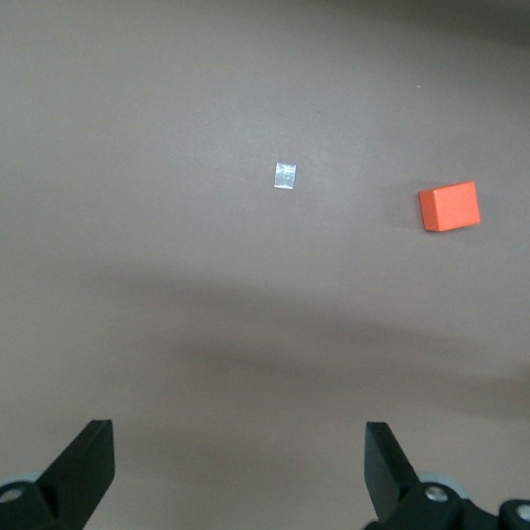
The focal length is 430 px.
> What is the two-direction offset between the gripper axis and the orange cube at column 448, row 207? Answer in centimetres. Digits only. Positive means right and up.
21.8, 10.5
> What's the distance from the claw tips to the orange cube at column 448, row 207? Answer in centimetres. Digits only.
41.5
